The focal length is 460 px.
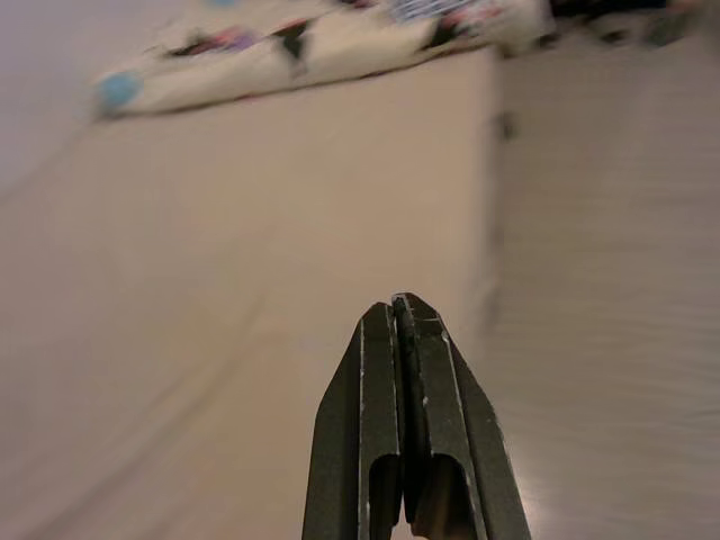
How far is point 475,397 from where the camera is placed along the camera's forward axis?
77 mm

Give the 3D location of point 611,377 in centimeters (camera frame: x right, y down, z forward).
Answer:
(47.5, 21.3, 91.1)

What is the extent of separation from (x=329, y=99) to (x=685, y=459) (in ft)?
3.138

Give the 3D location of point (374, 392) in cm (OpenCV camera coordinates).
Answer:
(0.1, 2.0, 7.7)

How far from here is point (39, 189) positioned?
86.6 cm

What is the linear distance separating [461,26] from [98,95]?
816 millimetres

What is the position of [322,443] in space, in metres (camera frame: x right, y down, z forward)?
(-0.007, 0.027, 0.071)

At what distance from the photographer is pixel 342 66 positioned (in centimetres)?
101.6

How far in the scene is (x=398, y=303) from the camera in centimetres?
10.4

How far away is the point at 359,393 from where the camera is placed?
0.256 feet

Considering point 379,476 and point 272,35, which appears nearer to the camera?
point 379,476

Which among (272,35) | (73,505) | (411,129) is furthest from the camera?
(272,35)

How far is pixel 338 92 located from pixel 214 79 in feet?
0.862

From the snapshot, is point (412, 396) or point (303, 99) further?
point (303, 99)

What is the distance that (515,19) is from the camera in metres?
1.070

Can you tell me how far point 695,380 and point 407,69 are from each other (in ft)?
2.859

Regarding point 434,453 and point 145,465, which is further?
point 145,465

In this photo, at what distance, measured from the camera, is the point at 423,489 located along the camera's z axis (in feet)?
0.228

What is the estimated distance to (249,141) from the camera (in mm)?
872

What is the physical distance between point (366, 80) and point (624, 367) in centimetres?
80.5

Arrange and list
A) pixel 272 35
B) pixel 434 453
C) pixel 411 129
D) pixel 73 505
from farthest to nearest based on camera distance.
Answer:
1. pixel 272 35
2. pixel 411 129
3. pixel 73 505
4. pixel 434 453

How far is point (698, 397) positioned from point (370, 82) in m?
0.904

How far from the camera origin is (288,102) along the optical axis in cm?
96.3
